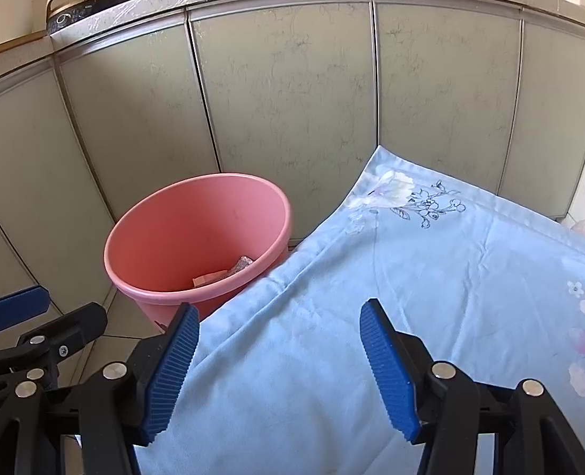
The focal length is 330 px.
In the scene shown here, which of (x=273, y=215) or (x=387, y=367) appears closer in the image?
(x=387, y=367)

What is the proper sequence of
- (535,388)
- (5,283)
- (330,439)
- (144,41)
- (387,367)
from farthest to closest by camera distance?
(144,41) → (5,283) → (330,439) → (387,367) → (535,388)

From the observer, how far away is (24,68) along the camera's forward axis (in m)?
0.470

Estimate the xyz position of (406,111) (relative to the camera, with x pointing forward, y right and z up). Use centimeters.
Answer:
(69.0, 27.0, 29.0)

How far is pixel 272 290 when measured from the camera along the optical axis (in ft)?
0.900

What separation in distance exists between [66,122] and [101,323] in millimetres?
786

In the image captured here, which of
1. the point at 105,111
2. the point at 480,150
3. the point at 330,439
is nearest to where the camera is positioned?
the point at 330,439

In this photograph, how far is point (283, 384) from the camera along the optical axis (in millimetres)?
216

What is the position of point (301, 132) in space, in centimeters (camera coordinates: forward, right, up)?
(73.2, 2.2, 24.4)

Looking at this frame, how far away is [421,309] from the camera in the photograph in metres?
0.251

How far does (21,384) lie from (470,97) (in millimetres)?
864

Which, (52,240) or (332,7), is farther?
(52,240)

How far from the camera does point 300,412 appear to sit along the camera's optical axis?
0.649ft

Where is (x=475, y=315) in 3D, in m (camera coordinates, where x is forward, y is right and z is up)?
(0.236, 0.153, -0.066)

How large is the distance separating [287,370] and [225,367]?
0.151 feet

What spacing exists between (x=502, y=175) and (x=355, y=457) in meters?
0.891

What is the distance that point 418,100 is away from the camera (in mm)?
670

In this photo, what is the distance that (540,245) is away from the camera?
10.67 inches

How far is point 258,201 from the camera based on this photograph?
420 mm

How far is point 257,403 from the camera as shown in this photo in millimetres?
205

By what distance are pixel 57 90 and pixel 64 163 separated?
19.5 cm

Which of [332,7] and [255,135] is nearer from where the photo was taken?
[332,7]

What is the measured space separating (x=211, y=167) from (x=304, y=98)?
29.0 centimetres
